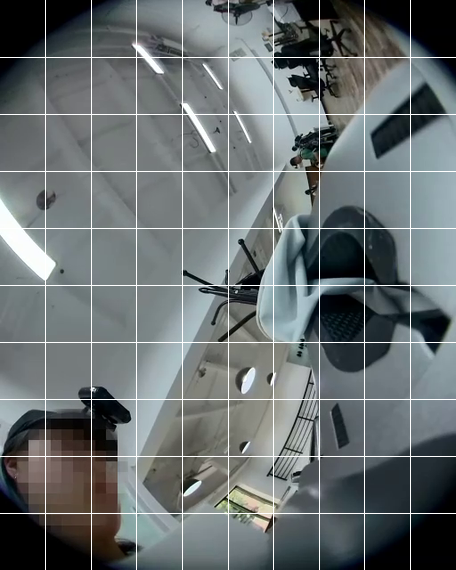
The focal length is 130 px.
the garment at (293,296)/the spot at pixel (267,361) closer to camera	The garment at (293,296).
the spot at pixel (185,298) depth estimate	1.54 m.
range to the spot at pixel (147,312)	1.76 m.
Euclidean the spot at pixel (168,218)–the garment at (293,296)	2.93 m.
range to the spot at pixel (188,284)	1.68 m.
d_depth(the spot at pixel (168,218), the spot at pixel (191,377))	1.33 m.
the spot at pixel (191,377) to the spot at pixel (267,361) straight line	5.52 m.
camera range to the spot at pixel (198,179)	2.70 m.
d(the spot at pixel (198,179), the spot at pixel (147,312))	3.10 m.
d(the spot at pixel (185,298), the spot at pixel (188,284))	0.22 m.
